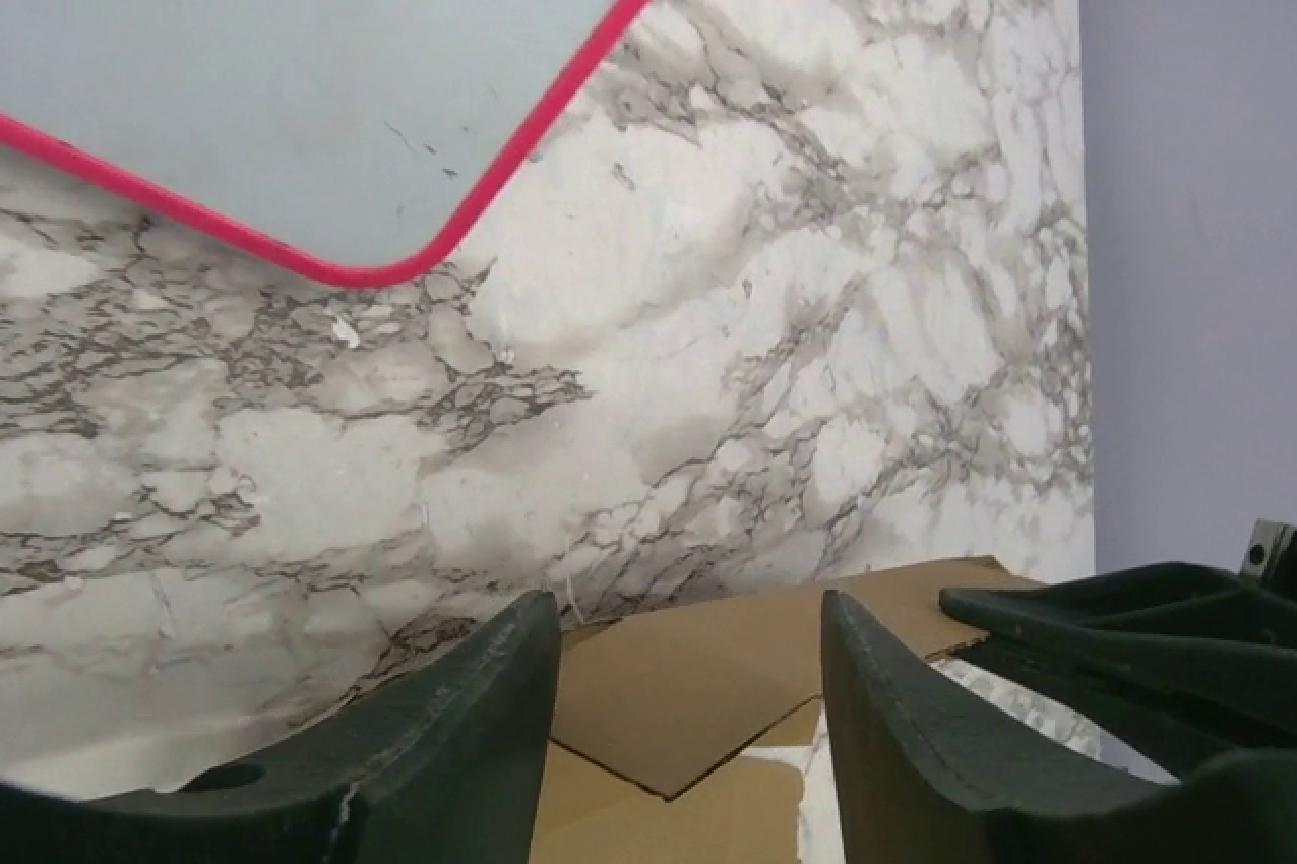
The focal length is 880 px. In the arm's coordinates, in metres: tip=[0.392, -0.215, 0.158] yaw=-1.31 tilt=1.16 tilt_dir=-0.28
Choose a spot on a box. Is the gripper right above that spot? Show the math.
Box: pixel (675, 832)
Where the gripper would land: (302, 579)
Offset right in the picture ≈ 0.150 m
Offset up in the picture ≈ -0.108 m
Picture right, in the arm's axes = (cos(yaw), sin(yaw)) = (cos(-1.31), sin(-1.31)) = (0.258, -0.966)
Picture up, in the arm's axes = (-sin(yaw), cos(yaw)) = (0.966, 0.258)
Move = offset right × picture right + offset up × picture up = 0.150 × (0.258, -0.966) + (-0.108) × (0.966, 0.258) = (-0.066, -0.173) m
Target = tip + move = (0.392, -0.215) + (-0.066, -0.173) = (0.326, -0.388) m
Length of the move = √((-0.066)² + (-0.173)²) = 0.185 m
Lined up (within 0.02 m)? 0.185 ≥ 0.02, so no
